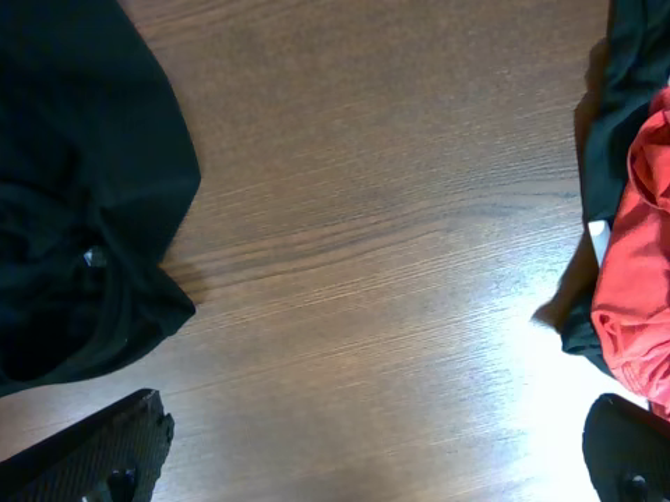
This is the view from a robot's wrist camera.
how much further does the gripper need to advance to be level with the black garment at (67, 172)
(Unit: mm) Roughly 218 mm ahead of the tips.
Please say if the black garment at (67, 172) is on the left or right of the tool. Left, judging by the image.
